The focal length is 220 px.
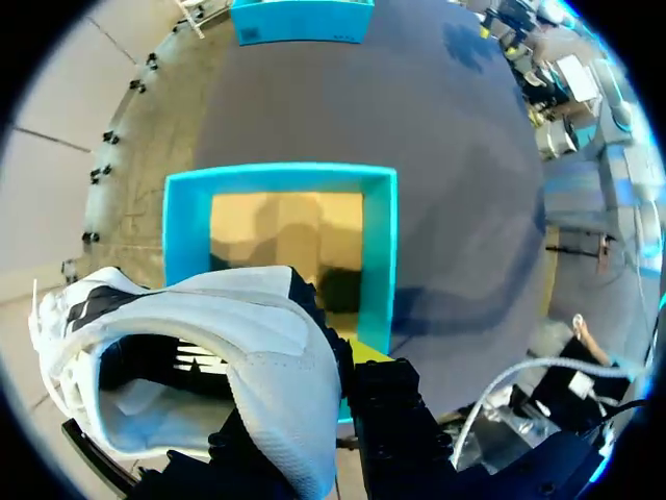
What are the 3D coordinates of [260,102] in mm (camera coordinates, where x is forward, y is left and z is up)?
(351, 143, 307)

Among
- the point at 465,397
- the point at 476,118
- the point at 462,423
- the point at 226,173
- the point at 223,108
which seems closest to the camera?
the point at 226,173

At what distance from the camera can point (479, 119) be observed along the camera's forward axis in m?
0.40

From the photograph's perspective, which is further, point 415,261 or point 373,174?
point 415,261

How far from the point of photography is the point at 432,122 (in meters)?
0.39

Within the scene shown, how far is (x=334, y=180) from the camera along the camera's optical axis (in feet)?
0.96

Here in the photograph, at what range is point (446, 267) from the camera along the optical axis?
421 millimetres

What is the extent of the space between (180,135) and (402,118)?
4.044 feet

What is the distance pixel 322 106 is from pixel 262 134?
0.13 m

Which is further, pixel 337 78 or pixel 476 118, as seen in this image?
pixel 476 118

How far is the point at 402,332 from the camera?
0.42 m

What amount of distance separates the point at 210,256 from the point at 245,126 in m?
0.26

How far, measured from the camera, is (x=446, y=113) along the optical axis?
0.39m

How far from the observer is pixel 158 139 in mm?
901

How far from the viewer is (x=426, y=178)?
399 mm

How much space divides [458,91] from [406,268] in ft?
1.63

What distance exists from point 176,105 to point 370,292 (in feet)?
5.08

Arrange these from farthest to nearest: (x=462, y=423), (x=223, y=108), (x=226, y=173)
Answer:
(x=462, y=423) → (x=223, y=108) → (x=226, y=173)

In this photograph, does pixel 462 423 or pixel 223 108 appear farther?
pixel 462 423

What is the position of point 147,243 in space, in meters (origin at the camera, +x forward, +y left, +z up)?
(0.994, 1.124, 0.071)

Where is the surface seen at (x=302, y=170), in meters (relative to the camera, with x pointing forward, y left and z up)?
(0.244, 0.034, 0.099)

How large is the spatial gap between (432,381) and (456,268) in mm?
295

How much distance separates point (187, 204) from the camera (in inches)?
10.74
